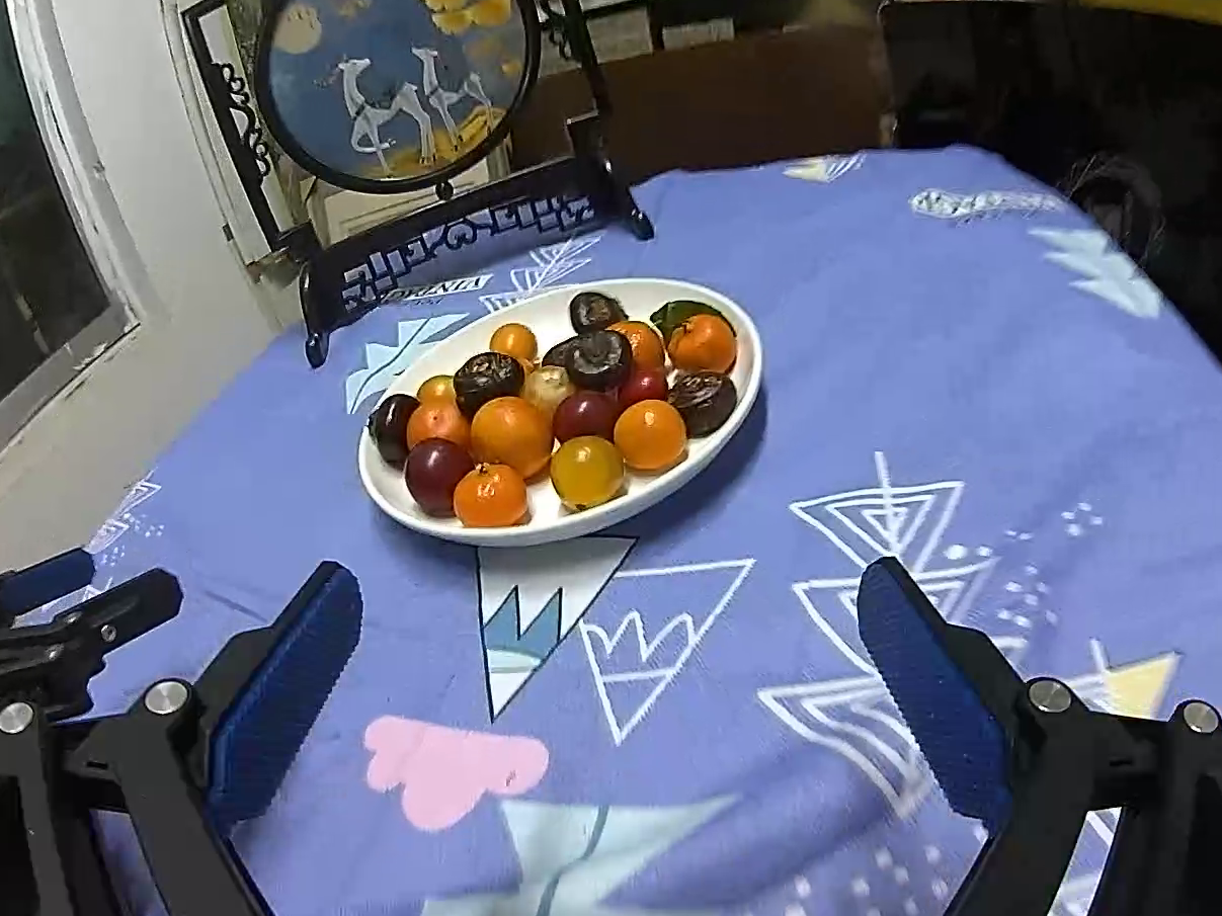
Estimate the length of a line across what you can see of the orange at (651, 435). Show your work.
Actual size ≈ 3.5 cm
Opposite edges: (621, 453), (680, 418)
Size in the image = sqrt((680 - 621)^2 + (453 - 418)^2) = 69 px
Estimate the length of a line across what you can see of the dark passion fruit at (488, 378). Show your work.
Actual size ≈ 4.2 cm
Opposite edges: (456, 395), (519, 363)
Size in the image = sqrt((519 - 456)^2 + (395 - 363)^2) = 71 px
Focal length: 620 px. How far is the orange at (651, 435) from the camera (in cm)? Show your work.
Depth = focal length * actual size / size in the image = 620 * 3.5 / 69 = 31.4 cm
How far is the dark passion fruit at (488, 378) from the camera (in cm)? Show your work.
Depth = focal length * actual size / size in the image = 620 * 4.2 / 71 = 36.7 cm
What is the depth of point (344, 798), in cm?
20.5
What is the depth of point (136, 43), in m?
1.030
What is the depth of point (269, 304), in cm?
153.7
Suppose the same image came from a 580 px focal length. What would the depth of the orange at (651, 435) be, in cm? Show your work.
Depth = focal length * actual size / size in the image = 580 * 3.5 / 69 = 29.4 cm
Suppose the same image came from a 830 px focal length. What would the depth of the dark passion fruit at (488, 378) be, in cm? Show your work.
Depth = focal length * actual size / size in the image = 830 * 4.2 / 71 = 49.1 cm
